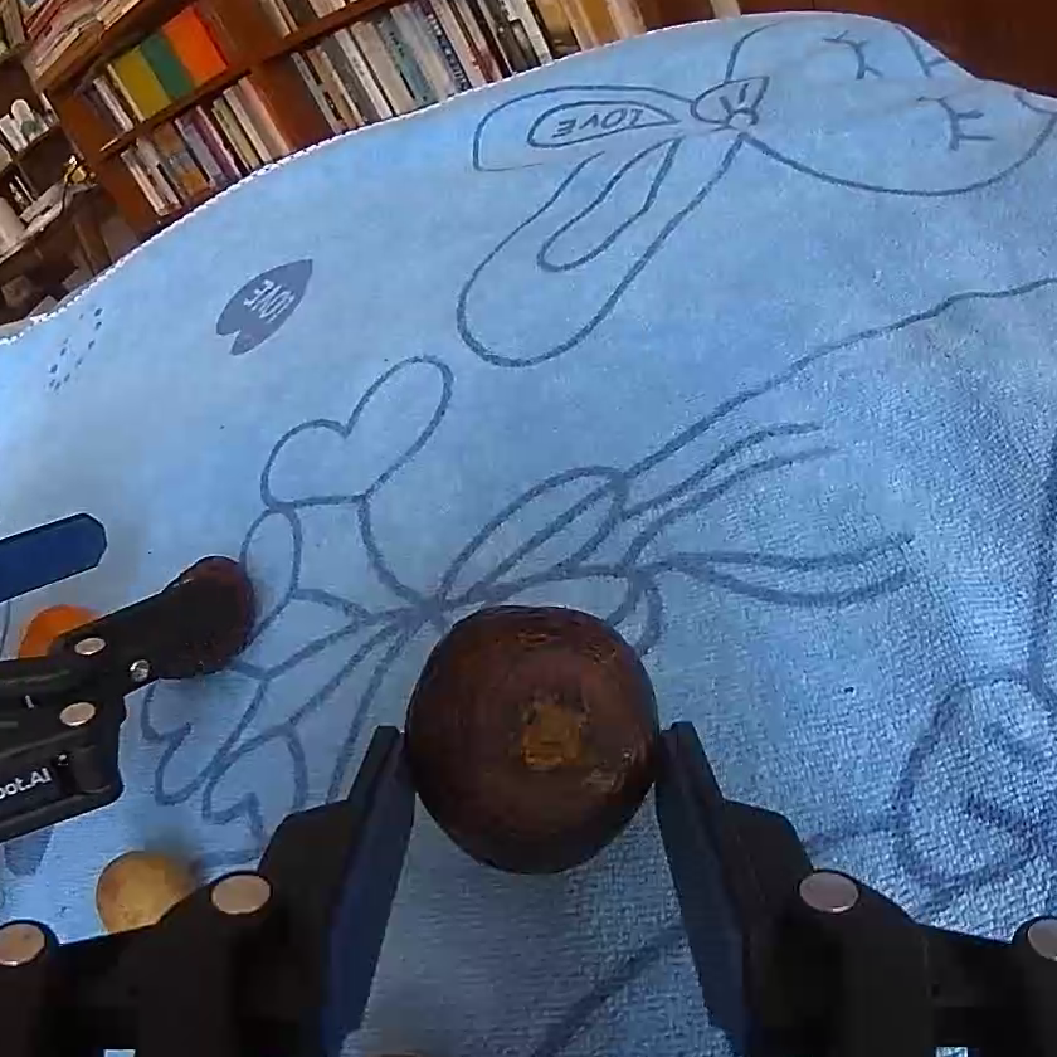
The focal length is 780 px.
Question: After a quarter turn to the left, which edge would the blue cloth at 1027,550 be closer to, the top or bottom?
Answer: top

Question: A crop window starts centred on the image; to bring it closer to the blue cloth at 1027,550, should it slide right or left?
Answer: right

